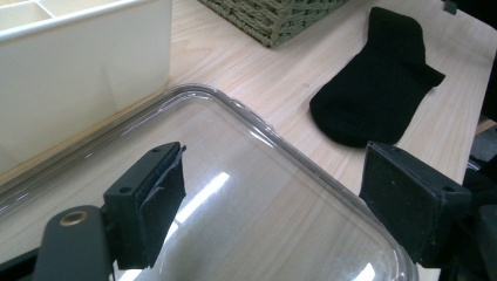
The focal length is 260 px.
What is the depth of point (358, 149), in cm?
20.3
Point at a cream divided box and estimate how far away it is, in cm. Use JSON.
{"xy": [84, 47], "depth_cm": 11.9}
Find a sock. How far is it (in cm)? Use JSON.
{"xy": [365, 103], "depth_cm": 22.6}
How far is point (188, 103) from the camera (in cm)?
19.0
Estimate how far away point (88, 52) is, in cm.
12.2
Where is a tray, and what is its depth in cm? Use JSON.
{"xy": [271, 224], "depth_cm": 15.4}
